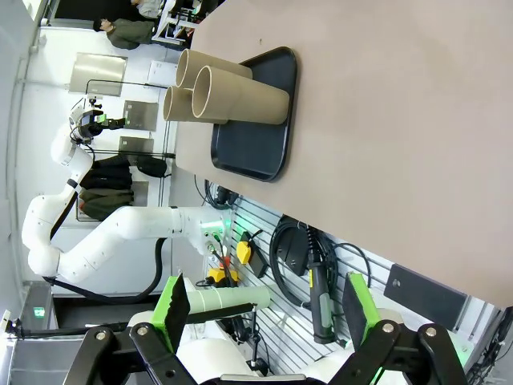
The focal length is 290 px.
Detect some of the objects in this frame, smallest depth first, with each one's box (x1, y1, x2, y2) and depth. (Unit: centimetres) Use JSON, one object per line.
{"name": "brown paper cup", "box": [192, 67, 289, 124], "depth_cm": 41.8}
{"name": "brown paper cup", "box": [176, 49, 252, 88], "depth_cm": 52.5}
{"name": "black tray", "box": [211, 47, 297, 181], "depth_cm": 59.2}
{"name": "brown paper cup", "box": [164, 86, 227, 124], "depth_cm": 62.4}
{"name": "yellow plastic device", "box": [236, 241, 252, 265], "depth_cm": 86.4}
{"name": "yellow plastic device", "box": [208, 268, 238, 283], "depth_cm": 94.2}
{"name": "green exit sign", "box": [34, 307, 45, 318], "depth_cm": 329.3}

